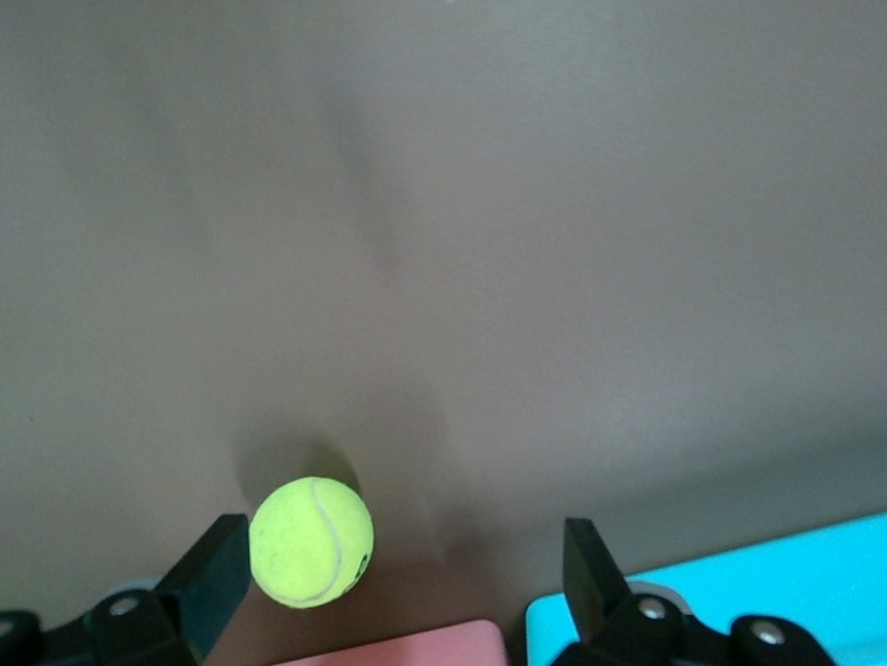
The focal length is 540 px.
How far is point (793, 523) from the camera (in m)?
0.31
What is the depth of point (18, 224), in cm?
28.3
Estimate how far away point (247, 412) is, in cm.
30.4
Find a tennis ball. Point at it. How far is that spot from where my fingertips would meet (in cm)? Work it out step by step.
Where the fingertips would meet: at (411, 530), depth ≈ 16.4 cm
Tennis ball: at (312, 526), depth ≈ 25.7 cm
Ahead = object depth - fingertip depth = 25.7 - 16.4 = 9.3 cm
Right of the fingertips ≈ -5.4 cm
Down from the fingertips ≈ 3.2 cm
Total distance = √(ahead² + right² + down²) = √(9.3² + (-5.4)² + 3.2²) = 11.2 cm
